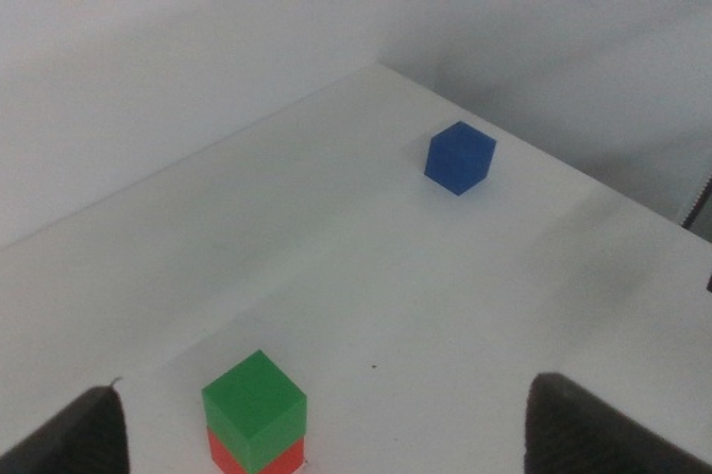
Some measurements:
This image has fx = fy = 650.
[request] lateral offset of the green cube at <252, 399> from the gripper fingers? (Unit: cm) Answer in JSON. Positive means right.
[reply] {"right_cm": -3.8}
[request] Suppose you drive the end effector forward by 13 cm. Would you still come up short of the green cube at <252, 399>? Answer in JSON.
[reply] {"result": true}
